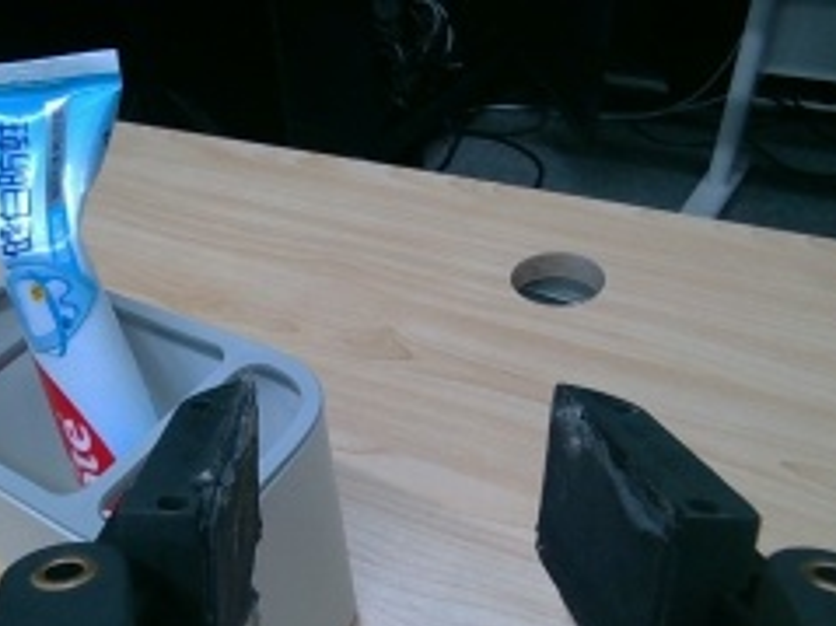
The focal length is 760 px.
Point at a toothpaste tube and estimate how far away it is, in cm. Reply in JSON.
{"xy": [26, 113], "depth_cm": 22.0}
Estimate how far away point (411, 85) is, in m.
1.718
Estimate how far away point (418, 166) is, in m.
1.757
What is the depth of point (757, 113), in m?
1.765
